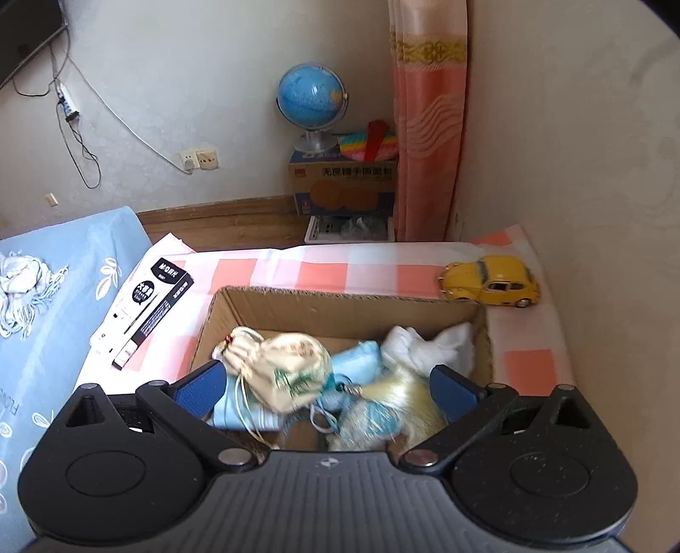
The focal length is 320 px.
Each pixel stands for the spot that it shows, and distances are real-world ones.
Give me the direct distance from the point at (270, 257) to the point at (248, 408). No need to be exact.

8 in

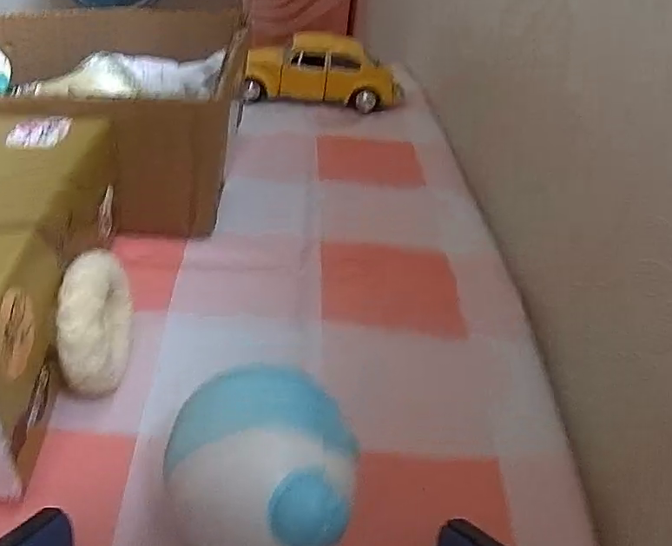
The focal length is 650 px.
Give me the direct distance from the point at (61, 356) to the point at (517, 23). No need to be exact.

10 in

